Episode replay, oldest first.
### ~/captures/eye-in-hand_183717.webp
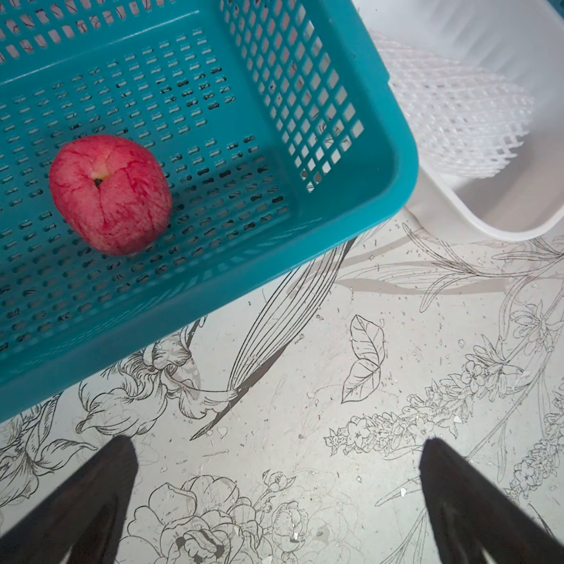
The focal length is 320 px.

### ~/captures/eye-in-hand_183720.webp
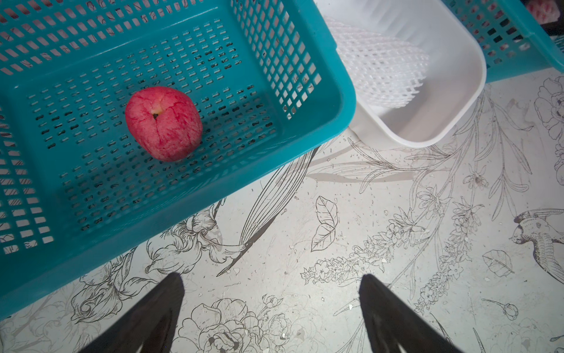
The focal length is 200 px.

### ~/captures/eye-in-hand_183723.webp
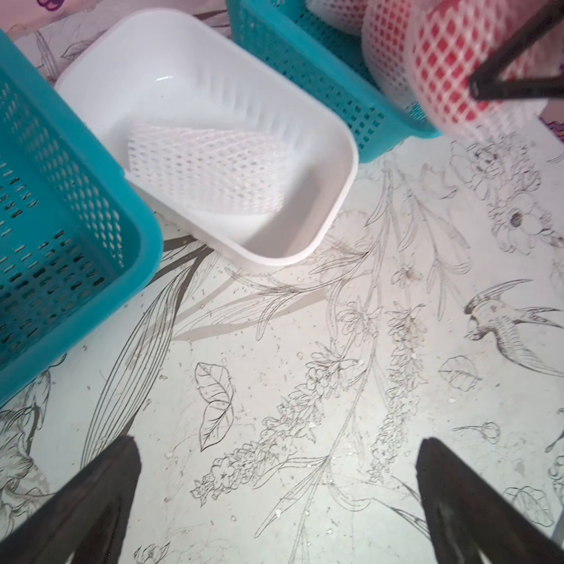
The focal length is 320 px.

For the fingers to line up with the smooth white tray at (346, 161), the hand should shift six centimetres right.
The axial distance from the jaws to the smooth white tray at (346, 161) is twenty-five centimetres.
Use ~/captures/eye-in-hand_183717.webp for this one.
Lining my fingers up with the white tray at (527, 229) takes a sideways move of seventeen centimetres right.
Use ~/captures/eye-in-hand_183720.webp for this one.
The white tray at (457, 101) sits twenty-nine centimetres from the gripper's fingertips.
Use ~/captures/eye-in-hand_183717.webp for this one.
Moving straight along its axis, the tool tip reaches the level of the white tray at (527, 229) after fourteen centimetres.
